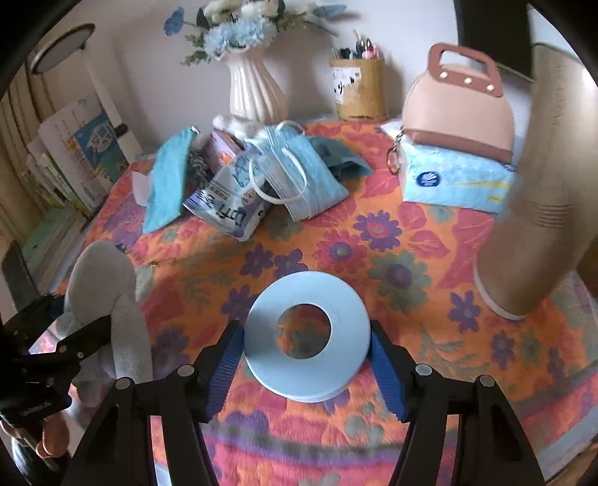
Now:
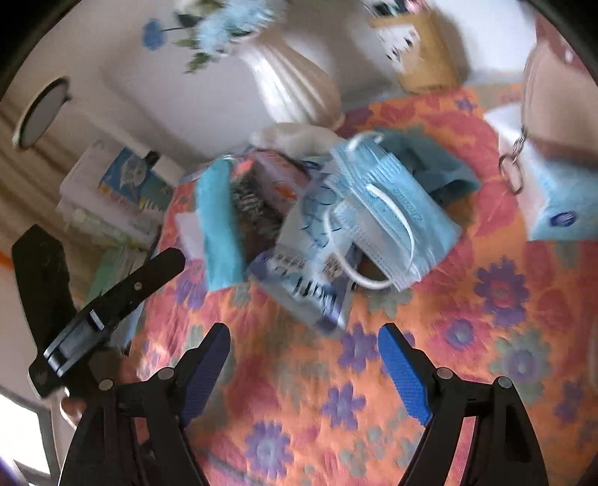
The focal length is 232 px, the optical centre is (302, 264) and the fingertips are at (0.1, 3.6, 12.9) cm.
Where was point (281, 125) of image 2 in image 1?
[237, 116]
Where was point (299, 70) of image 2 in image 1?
[264, 85]
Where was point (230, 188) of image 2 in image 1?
[187, 148]
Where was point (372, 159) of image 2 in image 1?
[290, 135]
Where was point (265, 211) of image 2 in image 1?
[207, 174]
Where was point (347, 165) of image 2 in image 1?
[272, 137]
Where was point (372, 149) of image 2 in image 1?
[291, 130]
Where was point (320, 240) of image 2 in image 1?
[243, 183]
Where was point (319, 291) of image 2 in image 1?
[234, 214]
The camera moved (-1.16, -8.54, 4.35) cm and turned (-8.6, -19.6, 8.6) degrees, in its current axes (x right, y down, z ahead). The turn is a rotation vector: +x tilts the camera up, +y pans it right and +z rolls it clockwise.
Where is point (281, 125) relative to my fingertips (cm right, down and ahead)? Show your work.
In image 1: (237, 116)
Lens distortion: too large to triangulate
Depth by eye ≈ 19.1 cm
Right of the camera ≈ -1.9 cm
Down from the camera ≈ -13.3 cm
Offset = (right, down, depth) - fingertips = (-1.9, -13.3, 19.1) - (0.1, 3.6, 12.9) = (-2.0, -16.9, 6.2) cm
Between the fingers? no
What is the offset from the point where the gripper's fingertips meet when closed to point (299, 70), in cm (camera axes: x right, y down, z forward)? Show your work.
In image 1: (264, 85)
Lens distortion: too large to triangulate
Depth by eye ≈ 19.1 cm
Right of the camera ≈ -0.2 cm
Down from the camera ≈ -21.7 cm
Offset = (right, down, depth) - fingertips = (-0.2, -21.7, 19.1) - (0.1, 3.6, 12.9) = (-0.3, -25.3, 6.2) cm
Between the fingers? no
